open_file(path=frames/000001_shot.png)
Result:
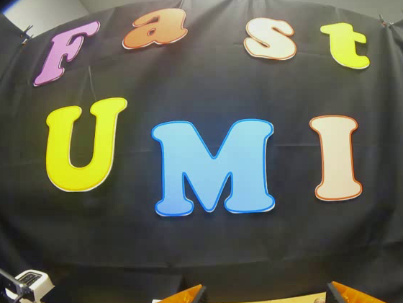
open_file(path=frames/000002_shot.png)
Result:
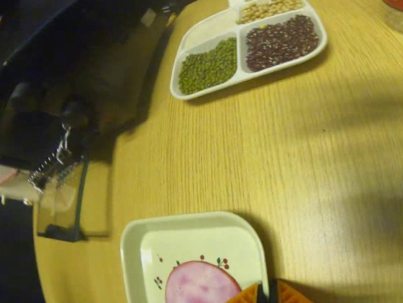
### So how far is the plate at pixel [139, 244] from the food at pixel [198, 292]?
around 8.5 centimeters

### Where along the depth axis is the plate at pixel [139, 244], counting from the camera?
around 20.7 centimeters

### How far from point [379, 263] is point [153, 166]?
around 21.8 centimeters

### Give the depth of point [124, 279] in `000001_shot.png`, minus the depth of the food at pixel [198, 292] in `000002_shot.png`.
39.0 centimeters

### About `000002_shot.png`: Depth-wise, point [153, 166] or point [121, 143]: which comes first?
point [153, 166]

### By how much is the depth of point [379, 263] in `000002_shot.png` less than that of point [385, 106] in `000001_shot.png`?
52.7 centimeters

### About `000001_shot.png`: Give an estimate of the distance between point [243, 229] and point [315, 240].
around 22.9 centimeters

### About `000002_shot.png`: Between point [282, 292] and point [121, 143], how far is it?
around 27.1 centimeters

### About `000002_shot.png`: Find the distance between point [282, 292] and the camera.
around 10.1 centimeters

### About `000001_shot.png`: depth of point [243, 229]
around 59.9 centimeters

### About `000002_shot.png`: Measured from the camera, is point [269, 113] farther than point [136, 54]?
no

